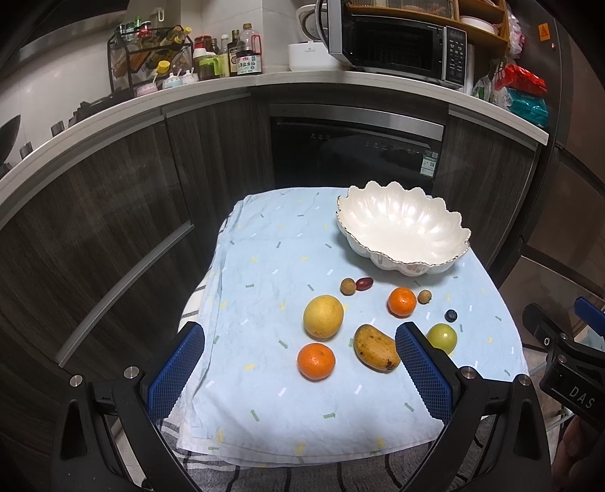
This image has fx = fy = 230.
Operator: With pixel x increasing to the right, is the image centre's x minus the white scalloped bowl at (x=406, y=231)'s x-coordinate positive or negative?
Robot: Negative.
Operator: If you had to point to where the white scalloped bowl at (x=406, y=231) is, would you point left or right of centre?
Robot: Right.
